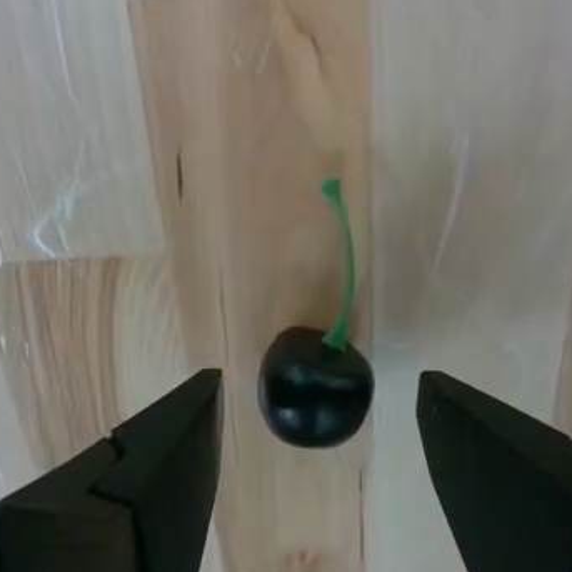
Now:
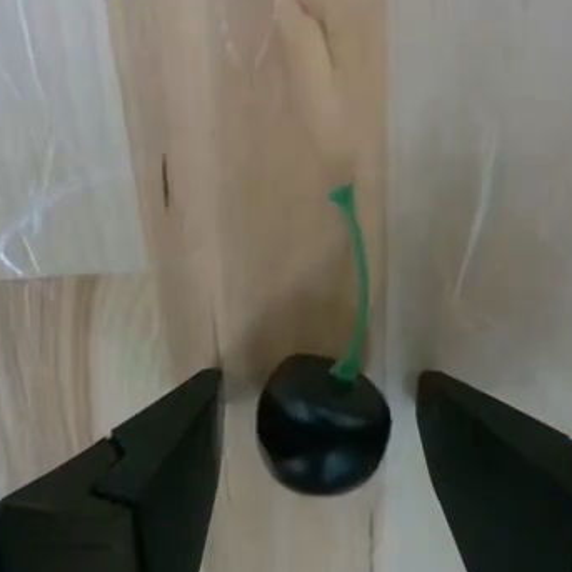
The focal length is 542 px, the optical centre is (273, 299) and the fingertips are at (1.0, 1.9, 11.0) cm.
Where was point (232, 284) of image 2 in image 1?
[238, 264]
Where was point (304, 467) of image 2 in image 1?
[298, 423]
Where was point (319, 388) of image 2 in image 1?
[312, 355]
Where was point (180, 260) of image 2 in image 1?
[193, 244]
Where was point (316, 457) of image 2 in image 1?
[309, 414]
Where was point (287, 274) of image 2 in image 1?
[286, 255]
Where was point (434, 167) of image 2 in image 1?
[413, 161]
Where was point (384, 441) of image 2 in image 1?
[368, 399]
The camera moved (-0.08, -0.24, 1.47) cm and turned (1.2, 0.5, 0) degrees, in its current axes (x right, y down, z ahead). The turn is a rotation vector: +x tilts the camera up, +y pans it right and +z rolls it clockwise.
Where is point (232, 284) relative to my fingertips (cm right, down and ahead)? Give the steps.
Match in image 1: (238, 264)
Lens distortion: small
Corrected for the turn = (238, 264) rotated by (-1.2, -0.5, 0) degrees = (233, 275)
Parallax in y = 275 - 284 = -9 px, too small to triangulate
Depth: about 10.1 cm
Right of the camera = (x - centre x) * depth / focal length = (232 - 273) * 10.1 / 542 = -0.8 cm
Down from the camera = (y - centre y) * depth / focal length = (284 - 299) * 10.1 / 542 = -0.3 cm
Offset = (right, down, depth) - fingertips = (-0.8, -0.3, 10.1) - (1.0, 1.9, 11.0) = (-1.8, -2.2, -0.9) cm
If I closed now, would that point be between the fingertips? no
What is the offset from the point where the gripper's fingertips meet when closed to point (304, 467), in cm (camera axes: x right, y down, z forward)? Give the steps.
Match in image 1: (298, 423)
Lens distortion: small
Corrected for the turn = (298, 423) rotated by (-1.2, -0.5, 0) degrees = (293, 435)
Parallax in y = 435 - 467 = -32 px
Pixels from centre = 435 - 299 = 136 px
Depth = (focal length * move down - pixels from centre * move ahead) / parallax = (542 * (-0.24) - 136 * 1.47) / (-32) = (-130.08 - 199.92) / (-32) = -330 / (-32) = 10.3 cm
Right of the camera = (x - centre x) * depth / focal length = (304 - 273) * 10.3 / 542 = 0.6 cm
Down from the camera = (y - centre y) * depth / focal length = (467 - 299) * 10.3 / 542 = 3.2 cm
Offset = (right, down, depth) - fingertips = (0.6, 3.2, 10.3) - (1.0, 1.9, 11.0) = (-0.4, 1.3, -0.7) cm
If I closed now, would that point be between the fingertips? maybe
